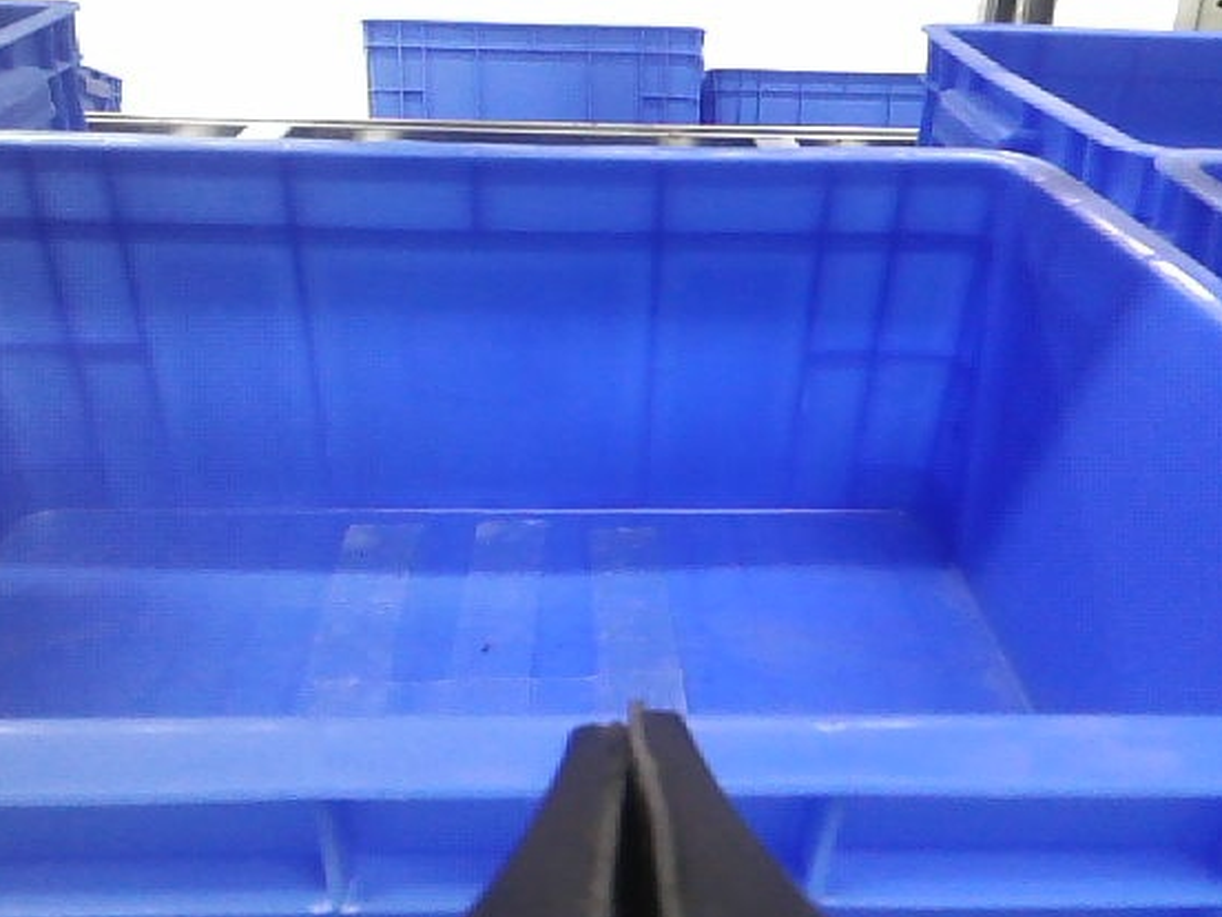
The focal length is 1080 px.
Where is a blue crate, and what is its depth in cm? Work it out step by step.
Location: (450, 71)
Opposite edges: (369, 68), (701, 77)
Size in pixels = √((701 - 369)² + (77 - 68)²) = 332 px
Physical size ≈ 31.1 cm
Distance = focal length · physical size / size in pixels = 1080 · 31.1 / 332 = 101.2 cm
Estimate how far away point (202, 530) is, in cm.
44.7
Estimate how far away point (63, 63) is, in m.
0.592
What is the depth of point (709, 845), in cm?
8.7
